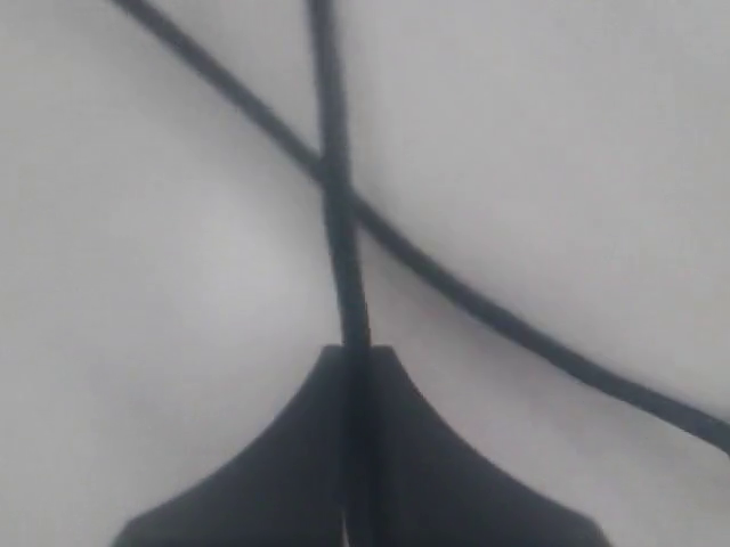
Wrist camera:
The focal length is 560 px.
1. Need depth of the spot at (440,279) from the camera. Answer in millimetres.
168 mm
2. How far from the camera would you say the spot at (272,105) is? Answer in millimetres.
166 mm
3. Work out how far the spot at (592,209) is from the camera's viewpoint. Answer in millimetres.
170 mm
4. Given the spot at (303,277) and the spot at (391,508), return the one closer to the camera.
The spot at (391,508)
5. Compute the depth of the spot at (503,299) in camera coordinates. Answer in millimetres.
168 mm
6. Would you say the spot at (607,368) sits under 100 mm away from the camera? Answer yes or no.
No
